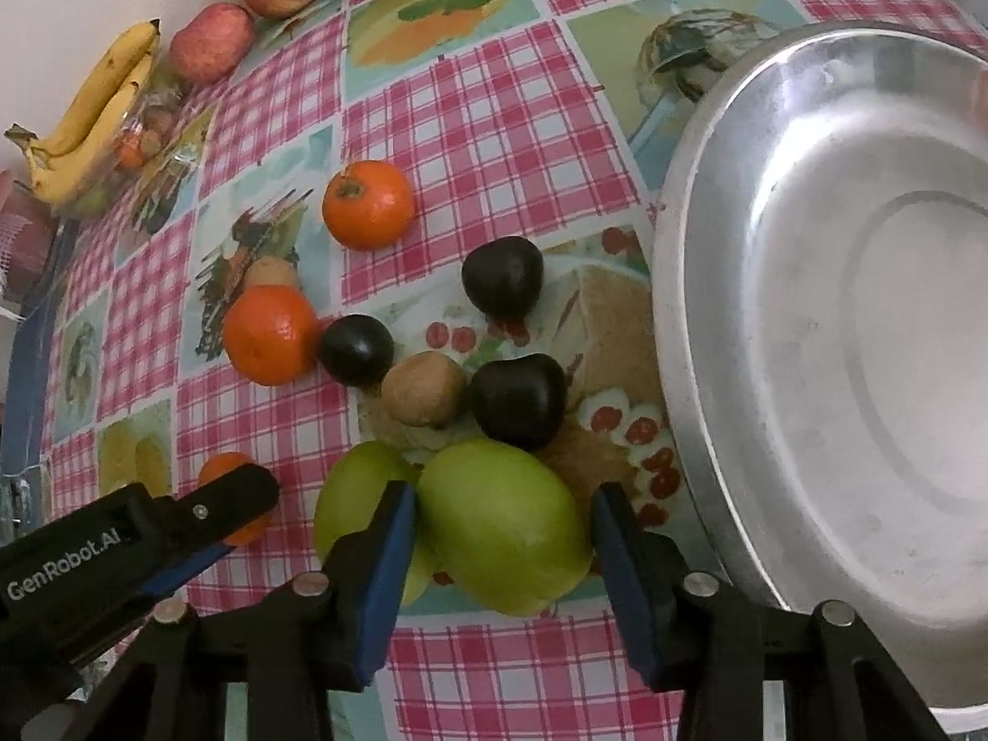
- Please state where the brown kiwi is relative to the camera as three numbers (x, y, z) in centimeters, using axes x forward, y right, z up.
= 14.2, -2.3, -0.5
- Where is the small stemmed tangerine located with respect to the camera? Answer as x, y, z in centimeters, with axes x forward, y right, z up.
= 16.0, -4.7, 6.1
